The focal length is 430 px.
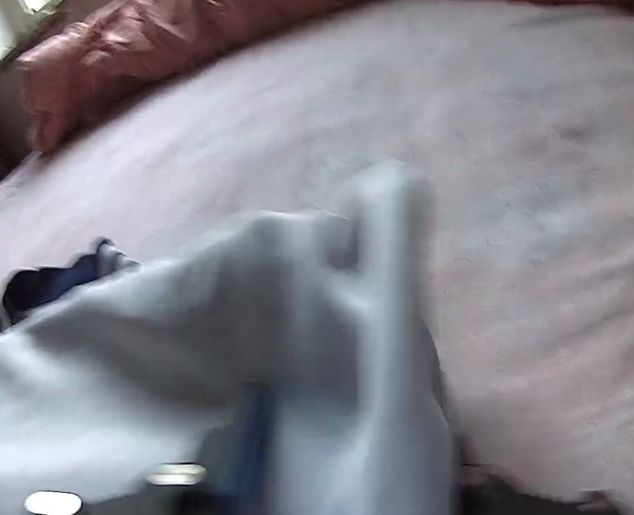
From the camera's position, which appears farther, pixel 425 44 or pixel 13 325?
pixel 425 44

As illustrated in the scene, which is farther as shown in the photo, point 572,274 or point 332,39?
point 332,39

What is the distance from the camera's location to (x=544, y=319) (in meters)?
0.156

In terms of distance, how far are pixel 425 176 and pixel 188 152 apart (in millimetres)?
271

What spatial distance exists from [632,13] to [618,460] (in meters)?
0.506

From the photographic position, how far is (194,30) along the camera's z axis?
0.718 m

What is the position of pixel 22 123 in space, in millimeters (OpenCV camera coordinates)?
(-1060, -503, 1216)

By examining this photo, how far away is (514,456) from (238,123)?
39.9 cm

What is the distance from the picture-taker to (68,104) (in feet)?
2.514

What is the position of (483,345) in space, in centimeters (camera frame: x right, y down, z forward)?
(6.7, 3.5, 16.0)

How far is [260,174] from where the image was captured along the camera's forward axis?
329mm

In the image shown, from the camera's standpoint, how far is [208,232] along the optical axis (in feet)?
0.960

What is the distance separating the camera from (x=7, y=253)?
1.563 feet

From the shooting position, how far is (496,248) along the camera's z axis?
7.65 inches

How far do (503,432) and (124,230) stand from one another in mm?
333

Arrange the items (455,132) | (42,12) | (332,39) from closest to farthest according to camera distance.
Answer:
(455,132), (332,39), (42,12)

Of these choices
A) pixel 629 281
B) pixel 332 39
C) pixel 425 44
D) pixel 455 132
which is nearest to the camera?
pixel 629 281

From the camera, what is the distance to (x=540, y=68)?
306 millimetres

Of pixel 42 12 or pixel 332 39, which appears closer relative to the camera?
pixel 332 39

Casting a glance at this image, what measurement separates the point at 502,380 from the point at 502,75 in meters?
0.276

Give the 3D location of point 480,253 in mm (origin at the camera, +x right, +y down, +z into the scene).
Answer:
(79, -3, 196)

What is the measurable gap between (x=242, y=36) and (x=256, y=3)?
7.1 centimetres

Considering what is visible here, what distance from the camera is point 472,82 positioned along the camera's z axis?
32.3 cm
